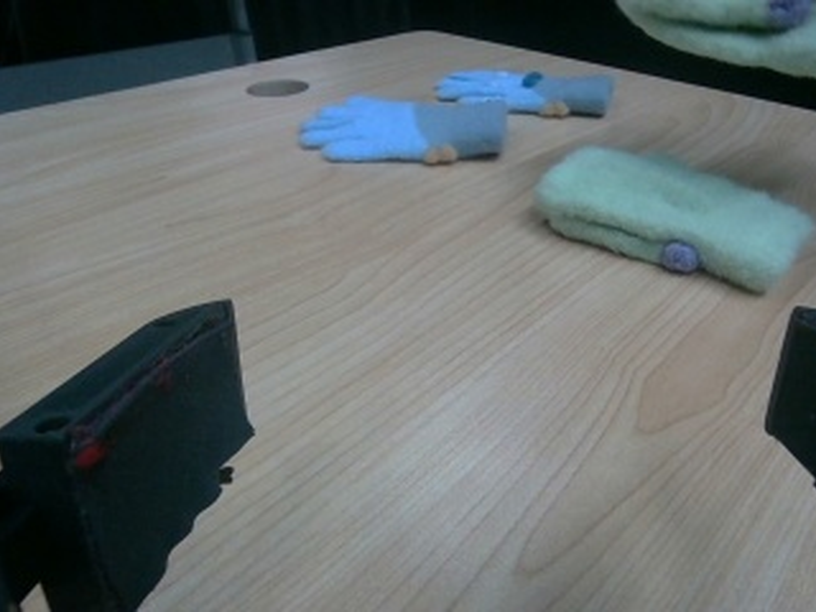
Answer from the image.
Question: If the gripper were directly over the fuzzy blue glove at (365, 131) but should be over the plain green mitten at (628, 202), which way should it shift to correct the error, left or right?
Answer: Right.

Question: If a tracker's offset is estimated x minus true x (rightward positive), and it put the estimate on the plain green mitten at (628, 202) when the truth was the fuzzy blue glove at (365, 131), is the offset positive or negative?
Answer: Positive.

